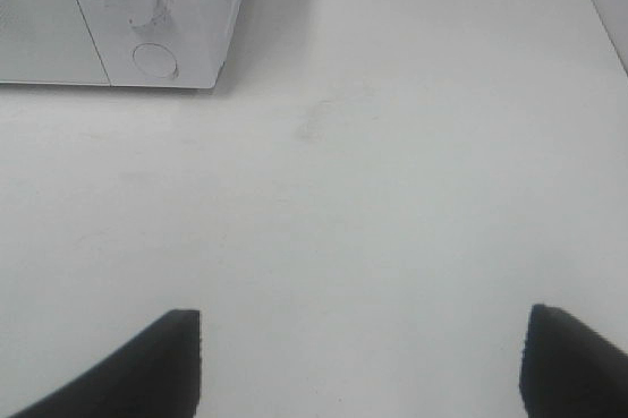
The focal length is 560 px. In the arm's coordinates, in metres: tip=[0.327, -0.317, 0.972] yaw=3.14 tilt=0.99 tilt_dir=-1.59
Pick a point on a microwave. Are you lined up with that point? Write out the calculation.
Microwave: at (92, 18)
Where the gripper would land if lowered straight down: below the picture
Offset right in the picture ≈ -0.206 m
Offset up in the picture ≈ 0.344 m
Picture right, in the arm's axes = (cos(yaw), sin(yaw)) = (cos(3.14), sin(3.14)) = (-1.000, 0.002)
Picture up, in the arm's axes = (-sin(yaw), cos(yaw)) = (-0.002, -1.000)
Move = offset right × picture right + offset up × picture up = -0.206 × (-1.000, 0.002) + 0.344 × (-0.002, -1.000) = (0.205, -0.344) m
Target = tip + move = (0.327, -0.317) + (0.205, -0.344) = (0.532, -0.661) m
Length of the move = √(0.205² + (-0.344)²) = 0.400 m
Lined up (within 0.02 m)? 0.400 ≥ 0.02, so no
